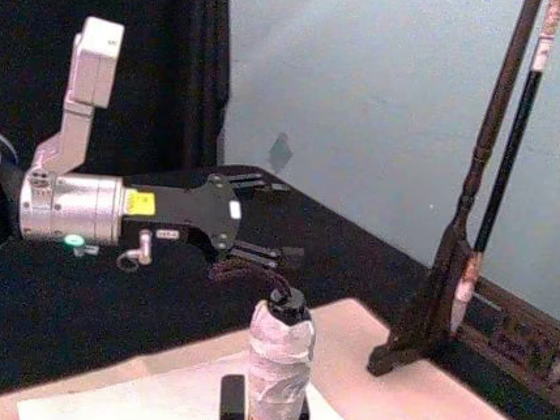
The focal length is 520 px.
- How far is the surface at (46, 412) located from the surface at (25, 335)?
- Around 11.9 centimeters
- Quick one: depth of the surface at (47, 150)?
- Around 36.6 centimeters
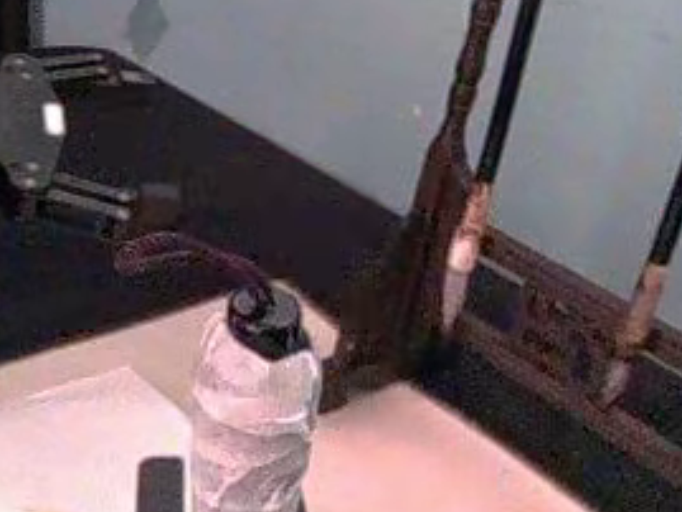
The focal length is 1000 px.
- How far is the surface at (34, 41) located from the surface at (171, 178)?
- Around 44.1 centimeters
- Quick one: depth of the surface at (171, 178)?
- Around 72.5 centimeters
